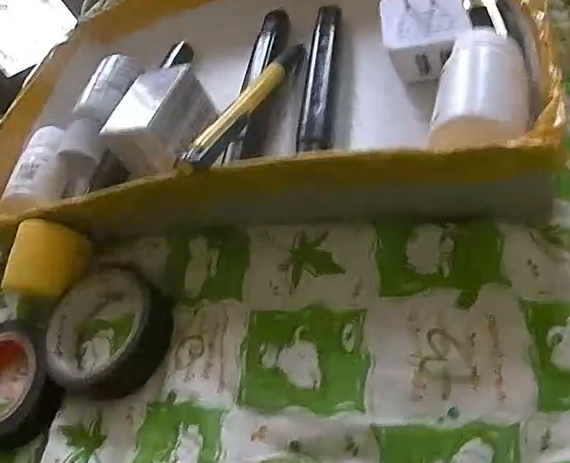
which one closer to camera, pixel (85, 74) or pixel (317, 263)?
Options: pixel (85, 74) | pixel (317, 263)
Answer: pixel (317, 263)
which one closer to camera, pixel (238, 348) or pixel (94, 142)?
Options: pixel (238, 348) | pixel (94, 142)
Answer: pixel (238, 348)
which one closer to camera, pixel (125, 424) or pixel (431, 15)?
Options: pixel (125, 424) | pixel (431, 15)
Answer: pixel (125, 424)
